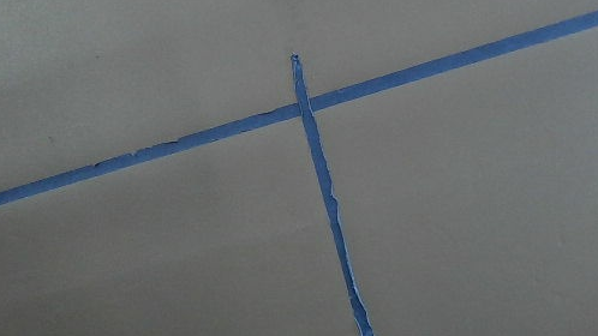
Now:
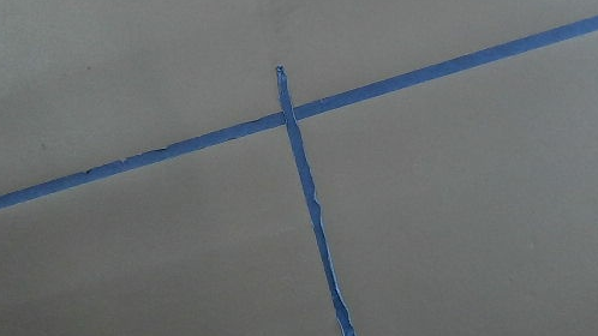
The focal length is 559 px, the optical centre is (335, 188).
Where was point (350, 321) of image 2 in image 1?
[368, 321]
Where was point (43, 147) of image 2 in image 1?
[51, 139]
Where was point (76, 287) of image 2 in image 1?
[86, 284]
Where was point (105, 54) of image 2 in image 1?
[113, 43]
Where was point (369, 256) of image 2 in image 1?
[388, 254]
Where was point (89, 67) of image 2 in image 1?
[97, 57]
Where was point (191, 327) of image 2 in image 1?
[204, 325]
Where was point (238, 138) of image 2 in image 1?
[252, 130]
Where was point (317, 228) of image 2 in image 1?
[334, 225]
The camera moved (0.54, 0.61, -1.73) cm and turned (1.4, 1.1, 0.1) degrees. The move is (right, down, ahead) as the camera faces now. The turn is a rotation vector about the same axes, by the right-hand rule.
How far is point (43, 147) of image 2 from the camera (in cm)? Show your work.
In image 1: (51, 139)
Lens distortion: small
Corrected for the turn = (51, 139) rotated by (-1.4, -1.1, -0.1) degrees = (38, 153)
Disparity in y = 153 - 147 = 6 px, too small to triangulate
Estimated depth ≈ 44.2 cm
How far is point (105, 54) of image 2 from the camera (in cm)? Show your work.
In image 1: (113, 43)
Lens distortion: small
Corrected for the turn = (113, 43) rotated by (-1.4, -1.1, -0.1) degrees = (102, 57)
Disparity in x = 102 - 105 = -3 px, too small to triangulate
Estimated depth ≈ 43.8 cm
